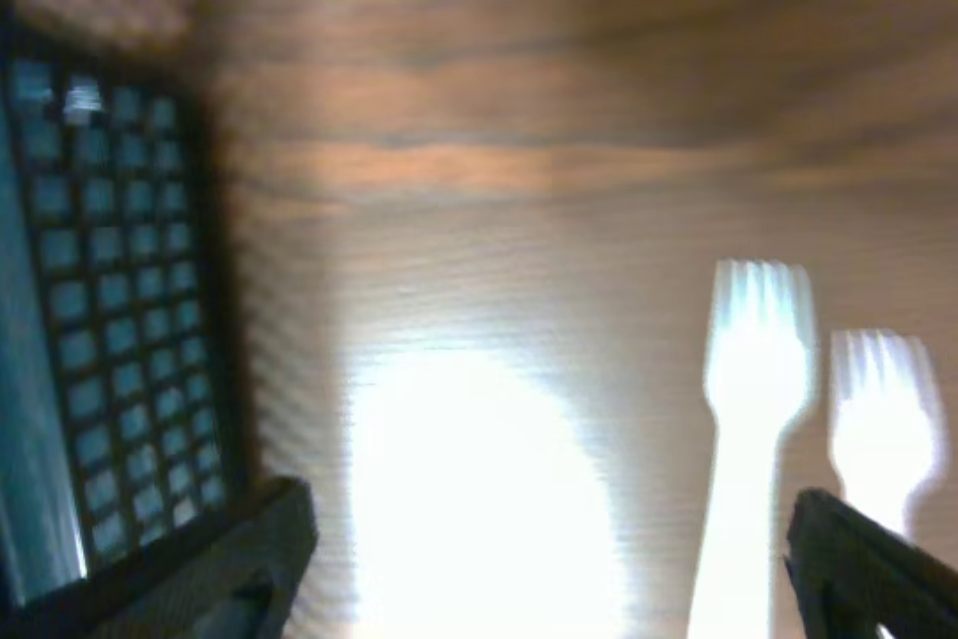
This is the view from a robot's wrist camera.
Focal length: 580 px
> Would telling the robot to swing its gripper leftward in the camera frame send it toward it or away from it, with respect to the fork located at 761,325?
away from it
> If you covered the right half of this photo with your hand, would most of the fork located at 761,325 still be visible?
no
